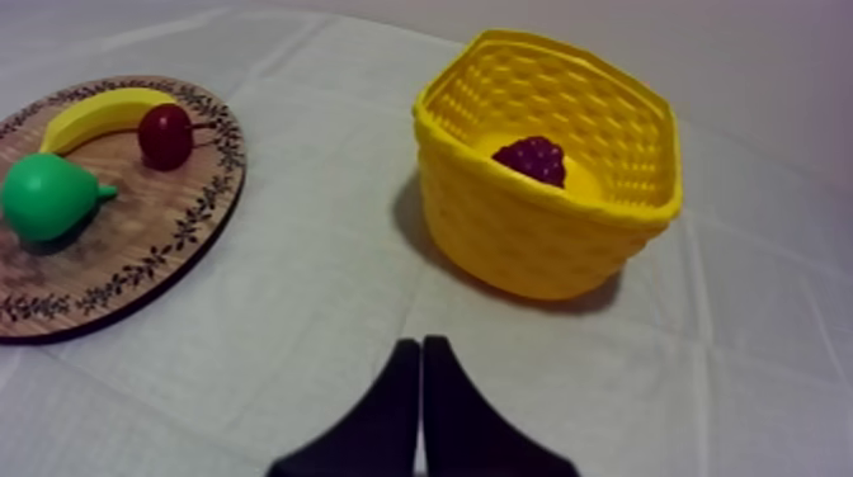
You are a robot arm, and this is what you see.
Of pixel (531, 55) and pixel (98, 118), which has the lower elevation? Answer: Pixel (98, 118)
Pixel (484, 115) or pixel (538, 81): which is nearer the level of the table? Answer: Pixel (484, 115)
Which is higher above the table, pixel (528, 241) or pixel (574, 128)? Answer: Pixel (528, 241)
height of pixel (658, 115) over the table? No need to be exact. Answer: 4 in
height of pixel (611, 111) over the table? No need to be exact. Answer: 3 in
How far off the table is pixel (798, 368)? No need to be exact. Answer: 0 in
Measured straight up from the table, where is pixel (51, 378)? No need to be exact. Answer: 0 in
